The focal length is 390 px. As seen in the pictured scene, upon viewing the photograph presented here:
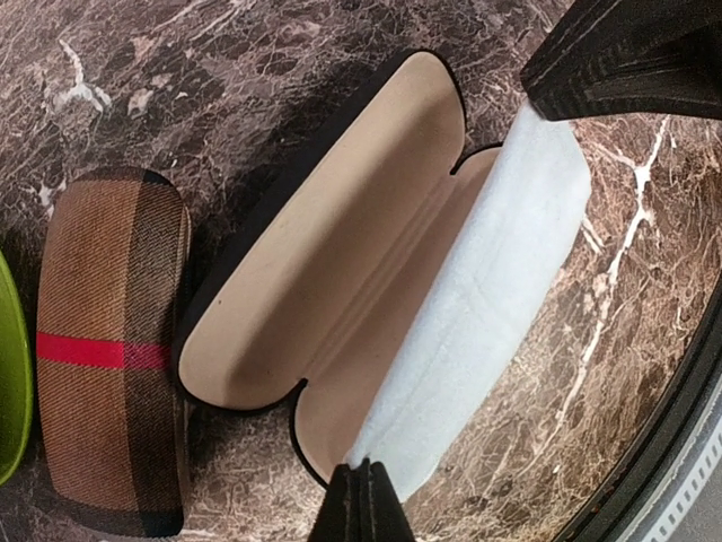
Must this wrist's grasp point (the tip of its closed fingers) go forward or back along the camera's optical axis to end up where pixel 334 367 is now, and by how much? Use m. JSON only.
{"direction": "forward", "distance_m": 0.061}

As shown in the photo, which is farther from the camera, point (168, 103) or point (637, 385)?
point (637, 385)

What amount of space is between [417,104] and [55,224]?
14.6 centimetres

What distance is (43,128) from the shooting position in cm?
14.9

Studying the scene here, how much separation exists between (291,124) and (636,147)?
0.702 ft

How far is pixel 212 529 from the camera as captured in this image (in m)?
0.149

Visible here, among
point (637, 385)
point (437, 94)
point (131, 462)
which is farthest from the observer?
point (637, 385)

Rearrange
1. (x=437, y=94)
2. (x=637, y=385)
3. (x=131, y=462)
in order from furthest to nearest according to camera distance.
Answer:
1. (x=637, y=385)
2. (x=437, y=94)
3. (x=131, y=462)

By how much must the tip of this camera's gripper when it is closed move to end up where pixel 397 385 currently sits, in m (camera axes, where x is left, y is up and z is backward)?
(-0.009, 0.025, -0.004)

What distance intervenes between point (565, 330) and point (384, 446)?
13.1 cm

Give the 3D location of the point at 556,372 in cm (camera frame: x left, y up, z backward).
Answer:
(-10.6, -5.1, -17.6)

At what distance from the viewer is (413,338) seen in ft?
0.318

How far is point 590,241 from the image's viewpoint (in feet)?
0.602

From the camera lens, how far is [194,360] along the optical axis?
0.372 feet

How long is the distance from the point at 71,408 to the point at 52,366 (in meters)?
0.017

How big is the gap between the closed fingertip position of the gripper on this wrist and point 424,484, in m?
0.092

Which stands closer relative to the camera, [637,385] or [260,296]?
[260,296]

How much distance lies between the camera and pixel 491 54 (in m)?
0.183

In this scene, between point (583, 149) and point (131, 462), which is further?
point (583, 149)

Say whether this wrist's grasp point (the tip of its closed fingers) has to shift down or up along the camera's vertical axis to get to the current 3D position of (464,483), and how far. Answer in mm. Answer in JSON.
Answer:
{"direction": "down", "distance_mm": 50}

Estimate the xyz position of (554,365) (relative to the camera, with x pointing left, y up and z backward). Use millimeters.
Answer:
(-104, -47, -176)

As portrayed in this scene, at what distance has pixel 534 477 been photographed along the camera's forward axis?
0.171m

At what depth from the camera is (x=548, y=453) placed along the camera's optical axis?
173 mm

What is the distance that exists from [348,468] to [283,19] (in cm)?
19.9

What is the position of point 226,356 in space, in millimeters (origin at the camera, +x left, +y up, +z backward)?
(42, -28, -124)

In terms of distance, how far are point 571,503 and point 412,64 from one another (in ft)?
0.788

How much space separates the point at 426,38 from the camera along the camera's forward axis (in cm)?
17.9
